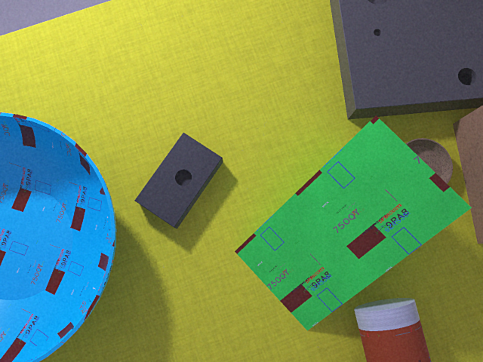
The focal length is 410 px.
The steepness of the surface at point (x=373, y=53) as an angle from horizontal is 0 degrees.
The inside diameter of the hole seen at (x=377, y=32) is 0.7 centimetres.
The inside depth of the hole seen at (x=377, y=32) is 0.5 centimetres.
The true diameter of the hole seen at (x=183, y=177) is 1.5 centimetres.
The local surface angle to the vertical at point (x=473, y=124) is 0 degrees.
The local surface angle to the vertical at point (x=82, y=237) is 60 degrees.
